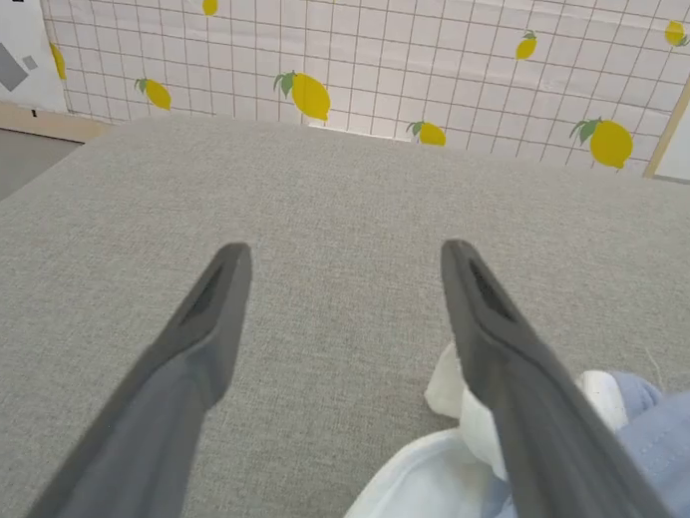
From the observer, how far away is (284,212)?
350mm

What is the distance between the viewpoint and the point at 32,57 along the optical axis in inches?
40.35

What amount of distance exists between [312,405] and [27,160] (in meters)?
1.160

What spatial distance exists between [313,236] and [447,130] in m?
0.729

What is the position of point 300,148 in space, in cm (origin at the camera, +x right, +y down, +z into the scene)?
(-4.1, -10.3, 44.5)

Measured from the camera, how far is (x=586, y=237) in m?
0.354

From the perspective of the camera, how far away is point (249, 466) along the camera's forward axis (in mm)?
213

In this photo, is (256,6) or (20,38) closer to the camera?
(256,6)

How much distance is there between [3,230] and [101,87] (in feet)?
2.839

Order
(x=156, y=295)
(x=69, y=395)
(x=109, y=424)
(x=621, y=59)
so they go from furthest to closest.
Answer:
1. (x=621, y=59)
2. (x=156, y=295)
3. (x=69, y=395)
4. (x=109, y=424)

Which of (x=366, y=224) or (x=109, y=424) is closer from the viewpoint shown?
(x=109, y=424)

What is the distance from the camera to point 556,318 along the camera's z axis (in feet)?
0.932

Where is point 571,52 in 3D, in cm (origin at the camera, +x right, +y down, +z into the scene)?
(40.3, -36.8, 85.1)

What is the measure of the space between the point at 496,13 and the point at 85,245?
0.797m

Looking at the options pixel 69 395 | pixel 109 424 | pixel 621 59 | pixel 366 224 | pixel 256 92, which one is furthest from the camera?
pixel 256 92

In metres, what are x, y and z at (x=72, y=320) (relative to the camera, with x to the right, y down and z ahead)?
(-0.151, 0.034, 0.265)

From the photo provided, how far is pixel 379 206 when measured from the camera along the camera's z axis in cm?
36.4

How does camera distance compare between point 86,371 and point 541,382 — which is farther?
point 86,371

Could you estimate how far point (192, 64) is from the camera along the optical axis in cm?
97.9

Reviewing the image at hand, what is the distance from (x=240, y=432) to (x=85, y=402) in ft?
0.251

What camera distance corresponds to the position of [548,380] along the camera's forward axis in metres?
0.075

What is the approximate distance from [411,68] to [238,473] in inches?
33.68

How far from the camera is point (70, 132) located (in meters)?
1.138
